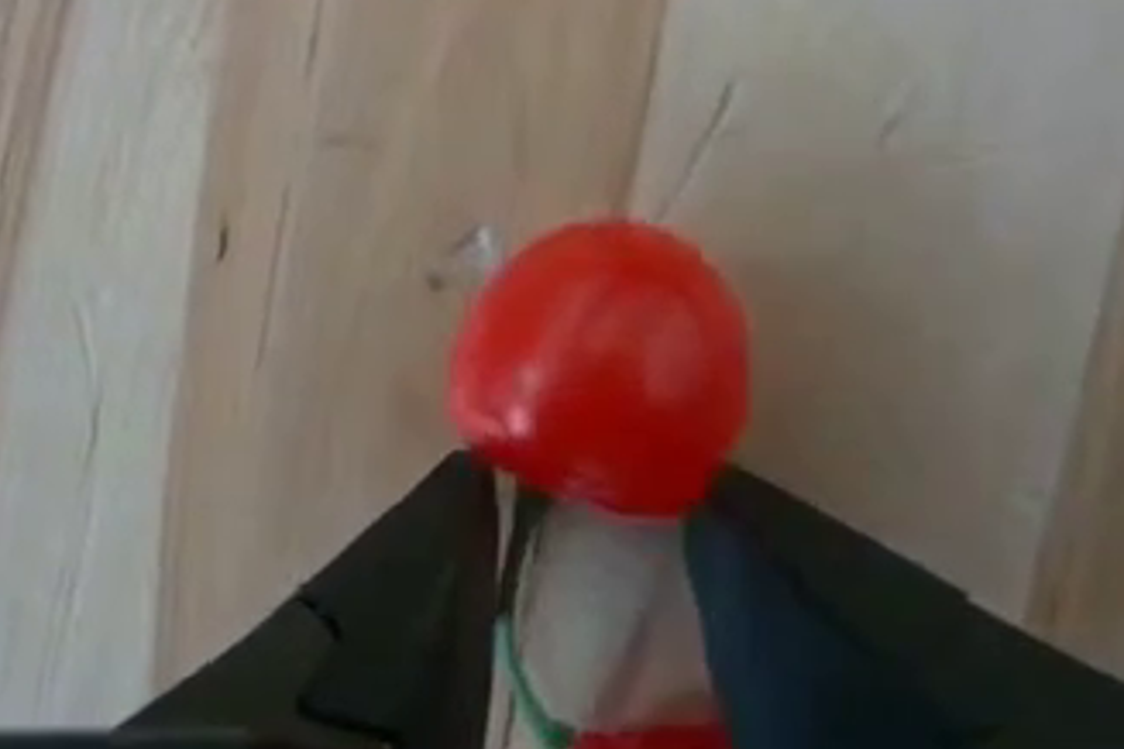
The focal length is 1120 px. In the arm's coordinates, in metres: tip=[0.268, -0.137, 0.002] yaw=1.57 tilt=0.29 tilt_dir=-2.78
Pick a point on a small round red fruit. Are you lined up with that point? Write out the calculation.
Small round red fruit: at (599, 365)
Spot straight below the gripper: (597, 503)
Gap right in the picture ~ 0.000 m
Gap up in the picture ~ 0.016 m
Picture right, in the arm's axes = (cos(yaw), sin(yaw)) = (cos(1.57), sin(1.57)) = (0.001, 1.000)
Picture up, in the arm's axes = (-sin(yaw), cos(yaw)) = (-1.000, 0.001)
Move = gap right * picture right + gap up * picture up = 0.000 * (0.001, 1.000) + 0.016 * (-1.000, 0.001) = (-0.016, 0.000) m
Goal = tip + move = (0.268, -0.137) + (-0.016, 0.000) = (0.252, -0.137) m
Distance to move = sqrt((-0.016)**2 + 0.000**2) = 0.016 m
Lined up (within 0.02 m)? 0.016 < 0.02, so yes
